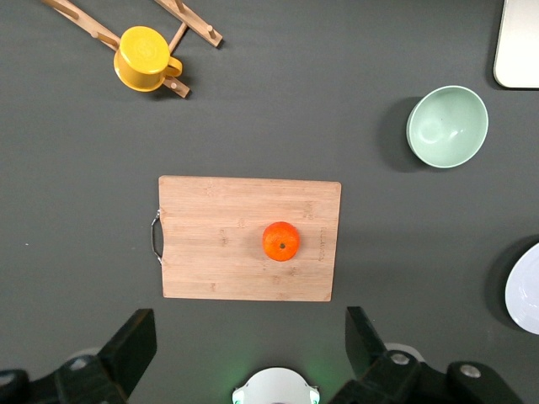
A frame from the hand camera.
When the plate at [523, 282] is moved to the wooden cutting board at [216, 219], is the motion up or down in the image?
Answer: Up
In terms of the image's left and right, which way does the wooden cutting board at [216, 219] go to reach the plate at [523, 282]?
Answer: Right
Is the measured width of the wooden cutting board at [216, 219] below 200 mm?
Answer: No
